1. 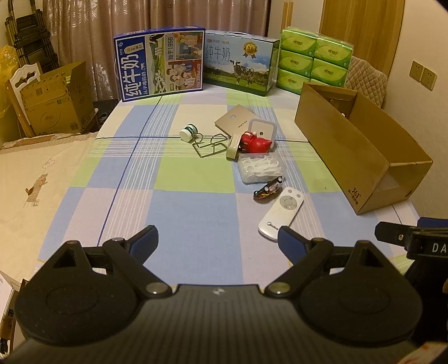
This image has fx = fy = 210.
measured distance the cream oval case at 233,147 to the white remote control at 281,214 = 6.5 in.
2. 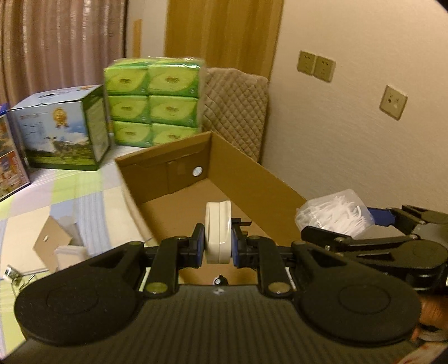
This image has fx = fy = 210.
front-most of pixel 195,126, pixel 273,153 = Pixel 195,126.
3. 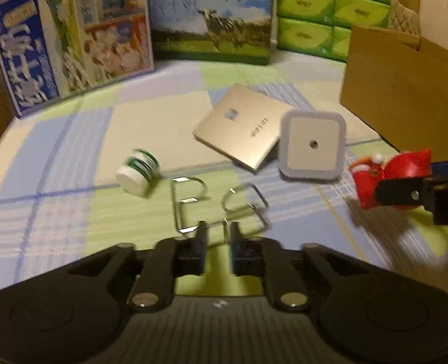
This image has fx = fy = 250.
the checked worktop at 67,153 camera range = 10.5 in.
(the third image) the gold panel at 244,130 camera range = 10.3 in.
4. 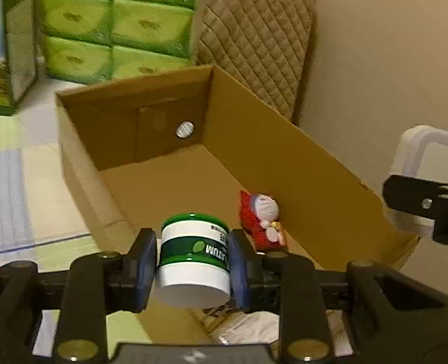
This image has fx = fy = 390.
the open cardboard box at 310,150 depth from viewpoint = 15.8 in.
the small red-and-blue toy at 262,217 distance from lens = 17.0 in.
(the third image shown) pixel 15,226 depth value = 7.4 in.
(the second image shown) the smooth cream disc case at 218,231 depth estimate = 5.4 in.
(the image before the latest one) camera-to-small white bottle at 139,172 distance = 8.4 in.
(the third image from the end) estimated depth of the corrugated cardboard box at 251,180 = 15.0 in.
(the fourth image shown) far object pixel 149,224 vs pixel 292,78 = Pixel 292,78.
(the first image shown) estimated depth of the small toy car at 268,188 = 13.4 in.
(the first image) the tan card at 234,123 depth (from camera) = 19.6 in.
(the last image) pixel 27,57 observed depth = 21.7 in.
